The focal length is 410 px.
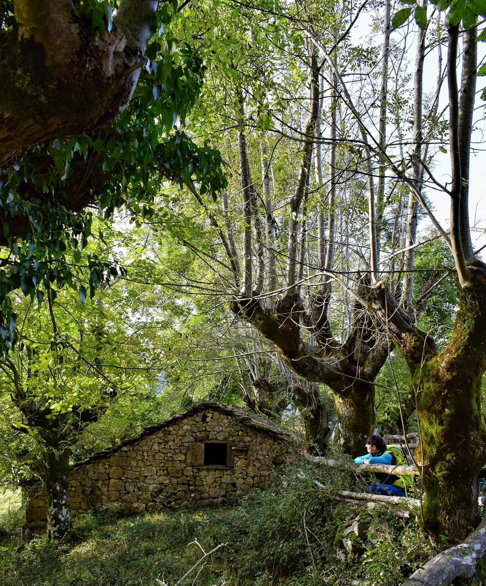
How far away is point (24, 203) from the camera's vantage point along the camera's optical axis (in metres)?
2.59

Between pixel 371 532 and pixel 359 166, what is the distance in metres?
4.37

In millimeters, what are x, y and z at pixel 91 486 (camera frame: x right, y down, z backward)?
(-4066, 5200, -11055)

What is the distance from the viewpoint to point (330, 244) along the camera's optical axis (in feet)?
21.8

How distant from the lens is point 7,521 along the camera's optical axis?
1327 centimetres

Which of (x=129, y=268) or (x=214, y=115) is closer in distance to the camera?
(x=214, y=115)

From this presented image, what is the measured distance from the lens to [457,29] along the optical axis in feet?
6.78

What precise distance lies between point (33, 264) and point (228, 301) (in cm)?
399

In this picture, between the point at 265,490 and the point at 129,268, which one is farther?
the point at 265,490

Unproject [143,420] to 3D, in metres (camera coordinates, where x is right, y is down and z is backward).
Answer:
(-4.00, 5.16, -16.61)

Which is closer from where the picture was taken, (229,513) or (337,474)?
(337,474)

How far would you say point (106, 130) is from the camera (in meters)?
2.59

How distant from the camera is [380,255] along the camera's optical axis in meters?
9.20

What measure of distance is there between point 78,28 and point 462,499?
4.57 m

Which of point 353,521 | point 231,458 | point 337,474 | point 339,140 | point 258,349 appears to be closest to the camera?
point 339,140

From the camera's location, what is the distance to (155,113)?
104 inches

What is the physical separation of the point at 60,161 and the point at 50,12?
814mm

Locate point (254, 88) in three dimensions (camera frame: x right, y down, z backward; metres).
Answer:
(0.14, -2.48, -4.98)

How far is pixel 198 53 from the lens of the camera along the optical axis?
397 centimetres

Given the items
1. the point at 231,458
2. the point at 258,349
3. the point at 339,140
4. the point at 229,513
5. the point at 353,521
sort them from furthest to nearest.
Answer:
1. the point at 258,349
2. the point at 231,458
3. the point at 229,513
4. the point at 353,521
5. the point at 339,140

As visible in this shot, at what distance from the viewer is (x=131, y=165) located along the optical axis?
9.96 ft

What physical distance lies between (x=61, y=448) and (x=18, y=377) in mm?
5224

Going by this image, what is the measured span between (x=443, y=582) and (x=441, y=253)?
26.2ft
